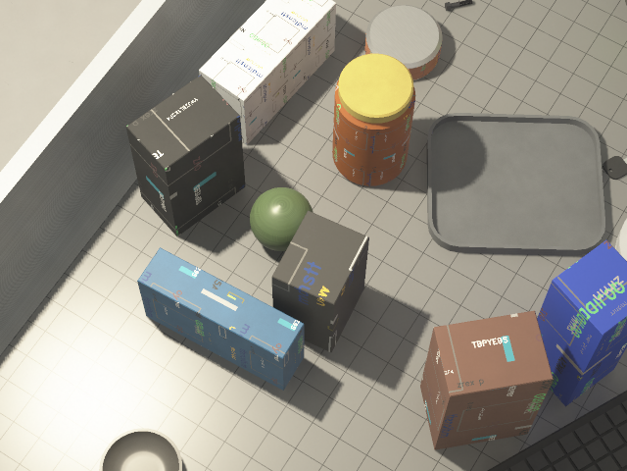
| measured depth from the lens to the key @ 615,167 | 1.52 m |
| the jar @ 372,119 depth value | 1.38 m |
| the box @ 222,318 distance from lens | 1.34 m |
